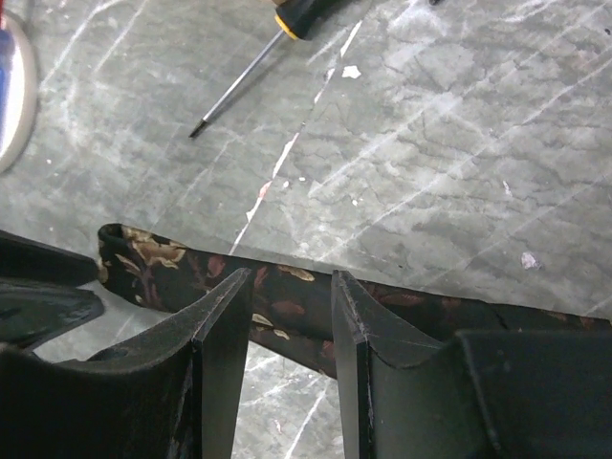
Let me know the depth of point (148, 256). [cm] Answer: ~22.8 cm.
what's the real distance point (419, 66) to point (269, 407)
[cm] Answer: ~17.8 cm.
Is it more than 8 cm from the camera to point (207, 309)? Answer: Yes.
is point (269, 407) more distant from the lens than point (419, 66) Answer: Yes.
